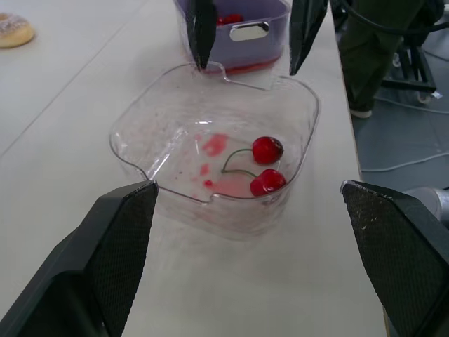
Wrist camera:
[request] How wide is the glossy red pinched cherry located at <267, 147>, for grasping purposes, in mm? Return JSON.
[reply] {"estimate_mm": 30}
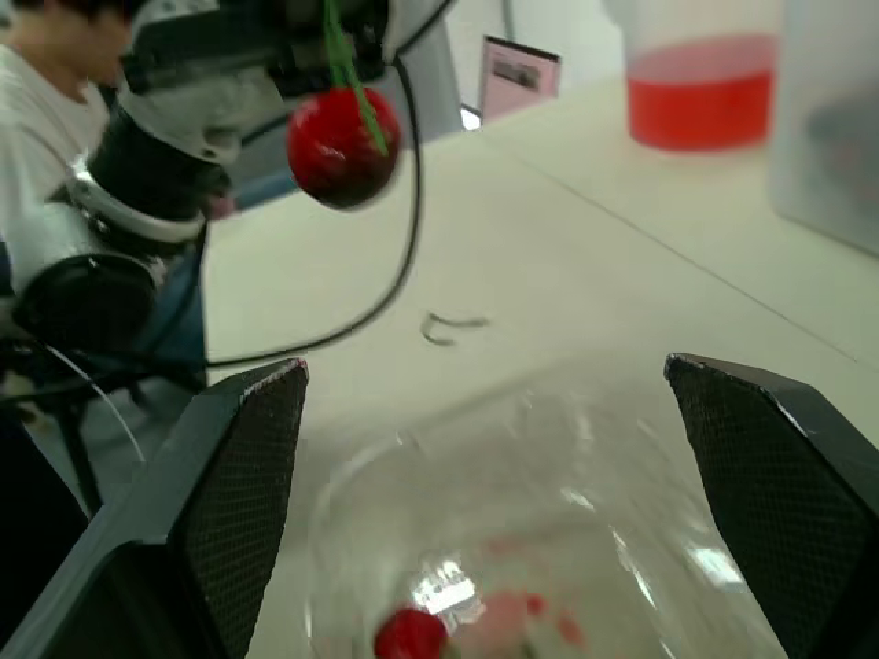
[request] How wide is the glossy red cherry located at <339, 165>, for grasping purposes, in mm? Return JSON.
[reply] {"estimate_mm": 31}
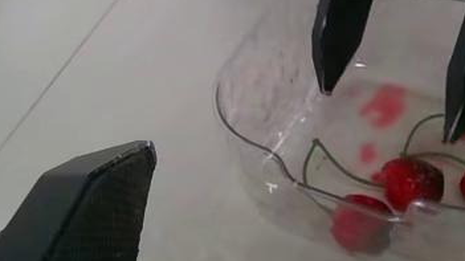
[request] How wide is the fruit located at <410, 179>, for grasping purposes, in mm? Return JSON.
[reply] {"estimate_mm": 28}
